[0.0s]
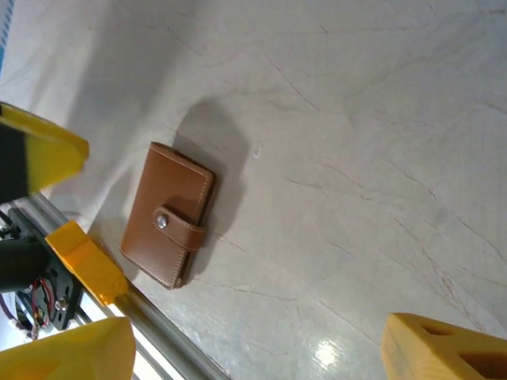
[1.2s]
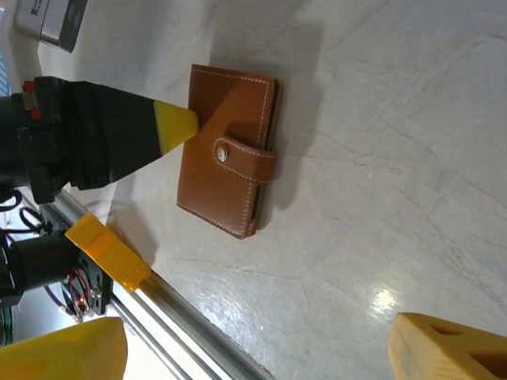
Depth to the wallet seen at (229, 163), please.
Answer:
Around 23.6 cm.
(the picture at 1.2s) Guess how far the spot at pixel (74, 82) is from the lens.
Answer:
Around 21.8 cm.
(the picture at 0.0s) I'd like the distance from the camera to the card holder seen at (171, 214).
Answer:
Around 28.8 cm.
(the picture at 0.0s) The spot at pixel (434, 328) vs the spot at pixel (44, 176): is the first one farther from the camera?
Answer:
Nope.
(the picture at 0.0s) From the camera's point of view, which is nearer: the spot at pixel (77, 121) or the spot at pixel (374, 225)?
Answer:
The spot at pixel (374, 225).
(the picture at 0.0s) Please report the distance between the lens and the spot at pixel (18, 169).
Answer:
Around 20.4 cm.
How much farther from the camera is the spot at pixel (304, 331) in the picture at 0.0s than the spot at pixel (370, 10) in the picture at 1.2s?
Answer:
5.9 cm.
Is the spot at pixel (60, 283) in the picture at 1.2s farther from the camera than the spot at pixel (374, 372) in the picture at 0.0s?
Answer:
Yep.
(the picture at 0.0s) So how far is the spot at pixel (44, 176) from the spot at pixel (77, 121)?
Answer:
Around 23.5 cm.
